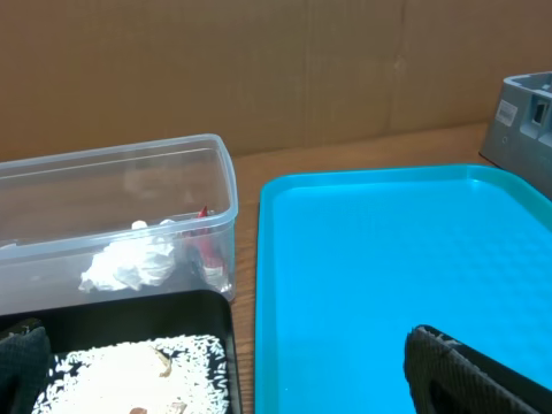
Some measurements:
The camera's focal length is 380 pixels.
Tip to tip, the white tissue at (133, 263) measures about 0.064m.
